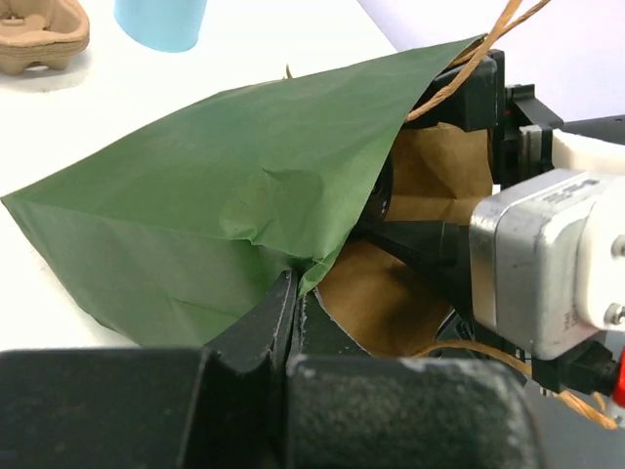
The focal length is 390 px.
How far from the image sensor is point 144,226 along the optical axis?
16.8cm

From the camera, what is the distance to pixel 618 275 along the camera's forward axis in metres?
0.093

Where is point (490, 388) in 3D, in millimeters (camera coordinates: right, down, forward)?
(15, 12, 31)

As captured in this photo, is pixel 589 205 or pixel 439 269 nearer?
pixel 589 205

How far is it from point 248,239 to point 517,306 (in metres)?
0.087

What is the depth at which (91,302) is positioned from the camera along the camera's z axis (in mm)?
257

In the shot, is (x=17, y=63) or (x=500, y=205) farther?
(x=17, y=63)

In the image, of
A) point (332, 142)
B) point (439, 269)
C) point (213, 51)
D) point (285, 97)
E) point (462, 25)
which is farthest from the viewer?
point (462, 25)

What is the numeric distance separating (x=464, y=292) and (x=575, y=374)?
8.7 centimetres

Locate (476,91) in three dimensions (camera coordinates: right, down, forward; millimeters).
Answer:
(60, -53, 137)

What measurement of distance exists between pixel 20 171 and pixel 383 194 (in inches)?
12.63

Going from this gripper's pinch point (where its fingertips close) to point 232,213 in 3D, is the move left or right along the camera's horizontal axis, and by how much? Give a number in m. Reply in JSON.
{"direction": "left", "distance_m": 0.025}

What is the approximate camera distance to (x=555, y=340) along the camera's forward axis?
0.097m

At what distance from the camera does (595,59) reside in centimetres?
59.7

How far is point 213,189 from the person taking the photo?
0.158m

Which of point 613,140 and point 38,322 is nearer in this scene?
point 613,140

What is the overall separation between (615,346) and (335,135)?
109 millimetres

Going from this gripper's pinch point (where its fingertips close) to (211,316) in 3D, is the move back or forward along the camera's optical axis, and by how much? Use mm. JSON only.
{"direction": "forward", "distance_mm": 31}

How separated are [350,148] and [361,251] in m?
0.131

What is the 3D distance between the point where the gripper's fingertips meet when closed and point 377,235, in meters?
0.108

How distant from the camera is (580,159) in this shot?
0.412ft

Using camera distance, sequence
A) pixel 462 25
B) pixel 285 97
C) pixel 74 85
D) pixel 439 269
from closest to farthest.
1. pixel 285 97
2. pixel 439 269
3. pixel 74 85
4. pixel 462 25

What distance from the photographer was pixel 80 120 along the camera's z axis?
38.7cm

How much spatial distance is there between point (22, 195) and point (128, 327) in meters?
0.107

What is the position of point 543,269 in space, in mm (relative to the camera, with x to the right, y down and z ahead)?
(56, 7, 92)

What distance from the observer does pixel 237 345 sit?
0.080 meters

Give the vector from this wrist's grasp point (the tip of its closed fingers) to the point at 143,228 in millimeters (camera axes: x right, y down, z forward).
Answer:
(-69, -22, 20)
